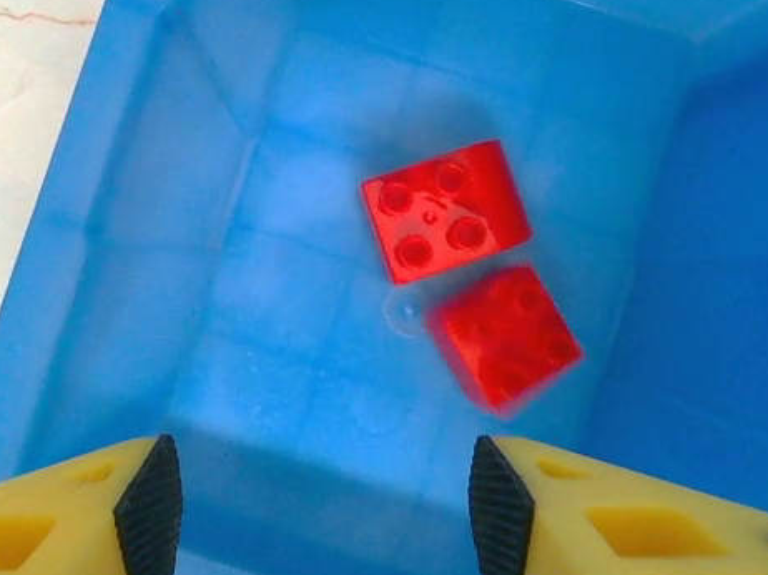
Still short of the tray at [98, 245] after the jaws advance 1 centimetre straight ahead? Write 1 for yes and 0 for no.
1
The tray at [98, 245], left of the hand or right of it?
left
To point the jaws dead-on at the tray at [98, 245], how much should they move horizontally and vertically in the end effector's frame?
left by 0.035 m and up by 0.025 m
